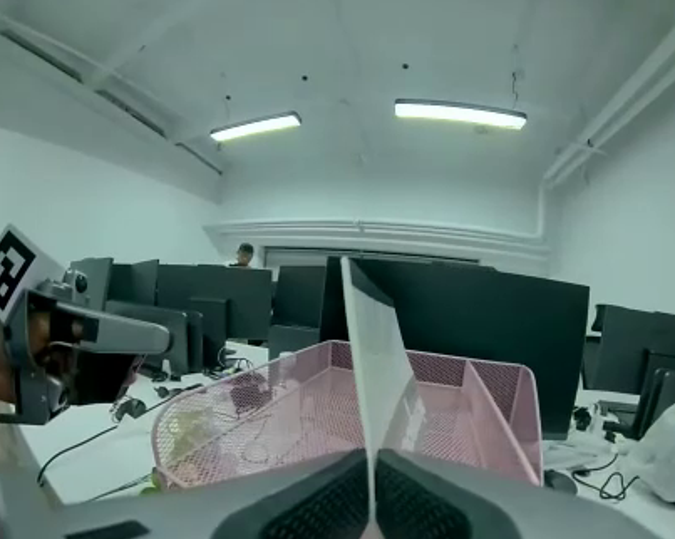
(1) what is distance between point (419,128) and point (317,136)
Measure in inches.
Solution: Point (419,128) and point (317,136) are 53.2 in apart.
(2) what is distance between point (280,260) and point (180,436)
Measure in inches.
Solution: Point (280,260) and point (180,436) are 164.5 in apart.
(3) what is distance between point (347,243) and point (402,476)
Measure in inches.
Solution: Point (347,243) and point (402,476) are 137.2 in apart.
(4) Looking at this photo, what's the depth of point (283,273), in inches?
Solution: The distance between the lens and point (283,273) is 43.0 in.
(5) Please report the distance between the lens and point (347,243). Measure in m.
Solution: The z-distance from the camera to point (347,243) is 3.528 m.
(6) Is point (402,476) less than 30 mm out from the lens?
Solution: No
